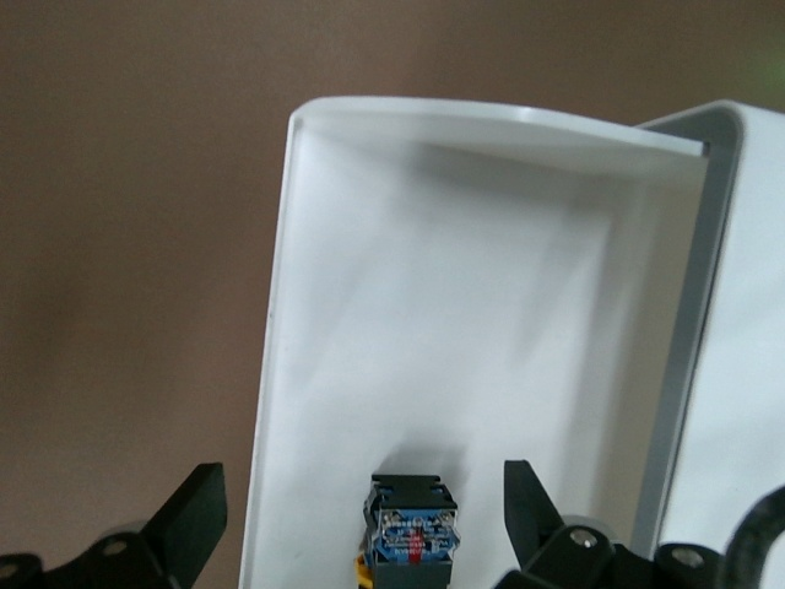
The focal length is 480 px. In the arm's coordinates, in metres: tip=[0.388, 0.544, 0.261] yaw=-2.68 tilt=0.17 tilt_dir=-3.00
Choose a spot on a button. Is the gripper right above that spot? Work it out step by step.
Button: at (415, 528)
Where the gripper would land: (353, 415)
Offset right in the image ≈ 0.022 m
Offset up in the image ≈ -0.040 m
Image right, in the arm's axes = (cos(yaw), sin(yaw)) = (cos(-2.68), sin(-2.68)) = (-0.895, -0.445)
Image up, in the arm's axes = (-sin(yaw), cos(yaw)) = (0.445, -0.895)
Move = offset right × image right + offset up × image up = 0.022 × (-0.895, -0.445) + (-0.040) × (0.445, -0.895) = (-0.037, 0.026) m
New position = tip + move = (0.388, 0.544) + (-0.037, 0.026) = (0.351, 0.570) m
Length of the move = √((-0.037)² + 0.026²) = 0.045 m
Lined up (within 0.02 m)? 0.045 ≥ 0.02, so no
